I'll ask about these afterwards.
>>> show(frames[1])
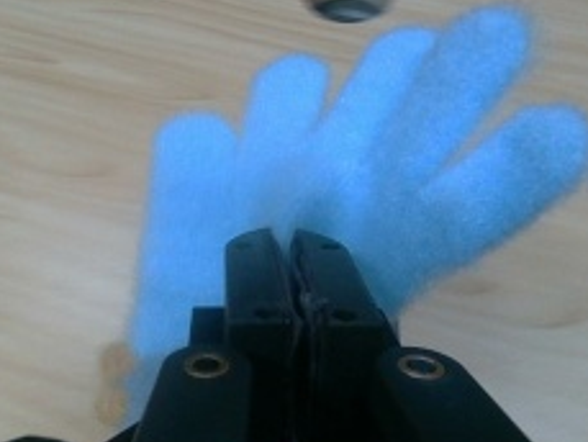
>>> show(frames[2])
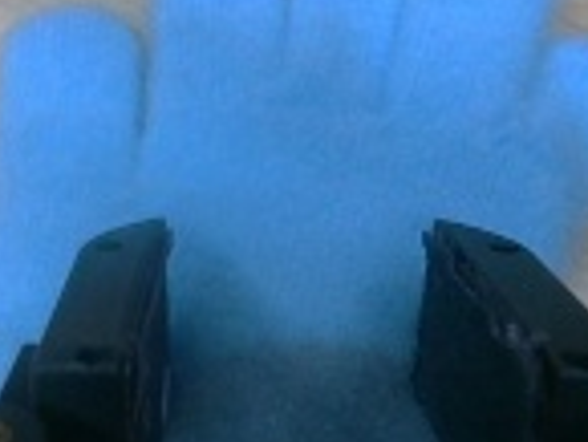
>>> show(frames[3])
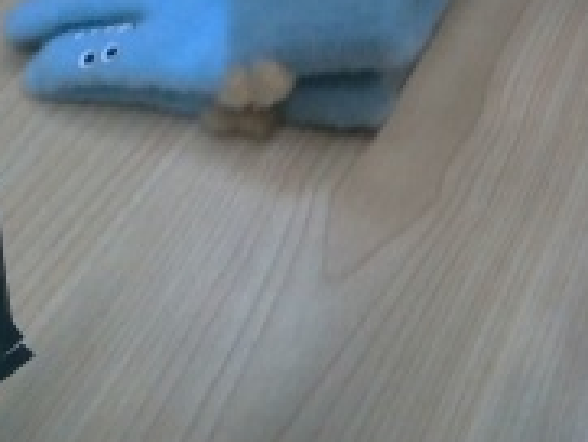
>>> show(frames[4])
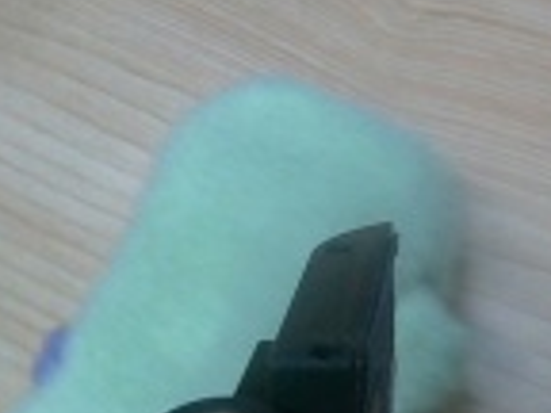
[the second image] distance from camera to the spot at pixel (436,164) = 10.5 centimeters
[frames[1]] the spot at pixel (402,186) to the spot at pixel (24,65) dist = 25.9 centimeters
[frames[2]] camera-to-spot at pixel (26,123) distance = 11.9 centimeters
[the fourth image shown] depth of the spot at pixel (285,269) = 15.6 centimeters
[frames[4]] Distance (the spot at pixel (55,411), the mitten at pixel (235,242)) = 4.4 centimeters
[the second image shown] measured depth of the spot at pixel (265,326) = 9.6 centimeters
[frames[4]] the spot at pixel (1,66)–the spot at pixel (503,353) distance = 15.6 centimeters
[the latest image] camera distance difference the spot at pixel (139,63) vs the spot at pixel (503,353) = 7.0 centimeters
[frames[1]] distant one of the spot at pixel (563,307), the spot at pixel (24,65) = The spot at pixel (24,65)
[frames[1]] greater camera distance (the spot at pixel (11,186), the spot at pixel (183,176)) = The spot at pixel (11,186)
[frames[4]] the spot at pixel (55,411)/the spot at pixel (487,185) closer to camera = The spot at pixel (55,411)
